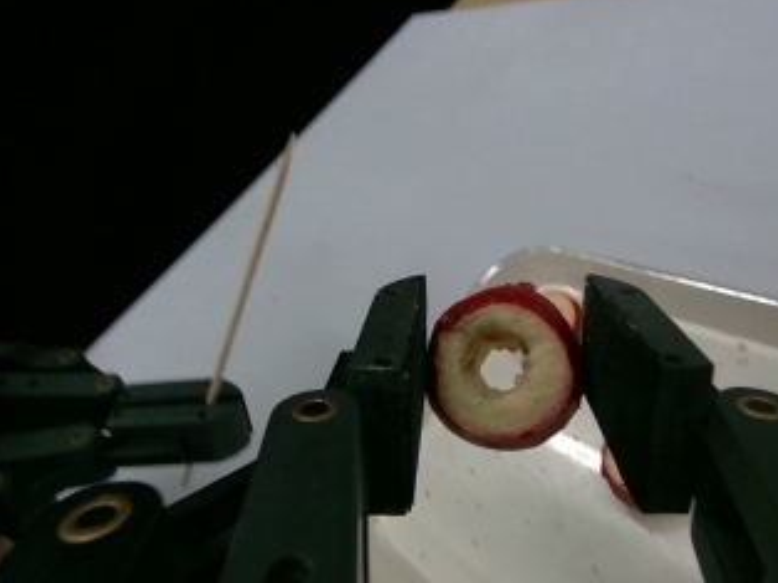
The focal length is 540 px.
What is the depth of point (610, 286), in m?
0.093
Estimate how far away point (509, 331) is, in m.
0.082
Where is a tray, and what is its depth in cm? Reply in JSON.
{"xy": [516, 517], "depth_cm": 18.9}
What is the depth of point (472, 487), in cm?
20.4
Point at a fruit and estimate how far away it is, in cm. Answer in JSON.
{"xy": [506, 415], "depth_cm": 8.0}
